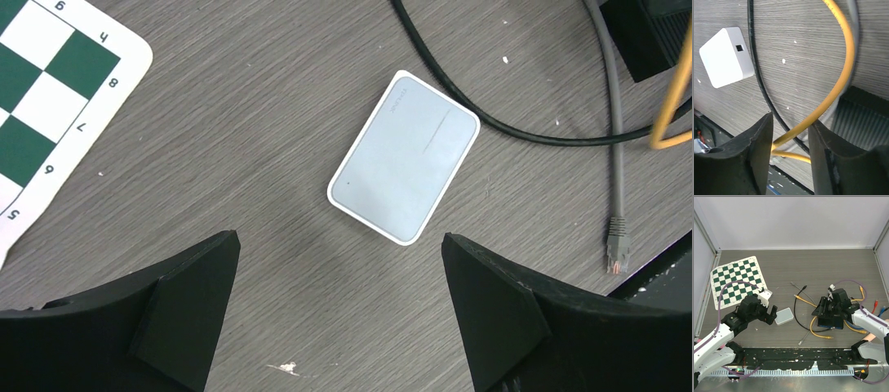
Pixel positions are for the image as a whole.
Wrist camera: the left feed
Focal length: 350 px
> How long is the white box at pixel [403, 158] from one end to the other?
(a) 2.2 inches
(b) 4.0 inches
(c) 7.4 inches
(b) 4.0 inches
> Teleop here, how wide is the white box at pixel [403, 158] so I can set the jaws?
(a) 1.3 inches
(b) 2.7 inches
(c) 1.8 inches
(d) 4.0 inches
(b) 2.7 inches
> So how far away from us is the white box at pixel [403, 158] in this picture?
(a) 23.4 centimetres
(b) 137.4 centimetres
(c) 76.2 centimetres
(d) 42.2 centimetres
(a) 23.4 centimetres
